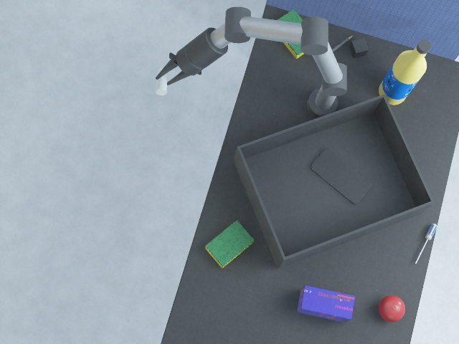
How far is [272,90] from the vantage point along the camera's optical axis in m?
2.345

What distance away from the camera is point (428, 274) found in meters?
3.010

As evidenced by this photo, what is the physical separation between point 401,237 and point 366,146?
9.98 inches

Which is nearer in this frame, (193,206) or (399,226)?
(399,226)

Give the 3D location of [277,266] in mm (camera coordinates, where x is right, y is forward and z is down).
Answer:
(120, 2200, 233)

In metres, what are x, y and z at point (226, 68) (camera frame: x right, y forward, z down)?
(-0.009, 3.161, -0.368)

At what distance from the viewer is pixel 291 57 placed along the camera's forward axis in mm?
2375

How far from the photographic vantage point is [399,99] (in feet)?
7.604

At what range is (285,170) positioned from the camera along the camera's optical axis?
7.496ft

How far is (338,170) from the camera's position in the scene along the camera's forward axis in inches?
90.01

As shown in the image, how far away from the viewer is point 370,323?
2.196 meters

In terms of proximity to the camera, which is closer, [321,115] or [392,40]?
[321,115]

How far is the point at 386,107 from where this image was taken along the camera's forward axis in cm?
224.0

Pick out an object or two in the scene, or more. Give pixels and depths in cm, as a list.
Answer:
- block (358, 48): 235.6 cm
- sponge (229, 244): 219.7 cm

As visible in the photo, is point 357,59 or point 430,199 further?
point 357,59

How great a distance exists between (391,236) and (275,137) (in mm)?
392

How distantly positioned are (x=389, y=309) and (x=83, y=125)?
136.6 cm

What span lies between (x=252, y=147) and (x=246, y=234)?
216mm
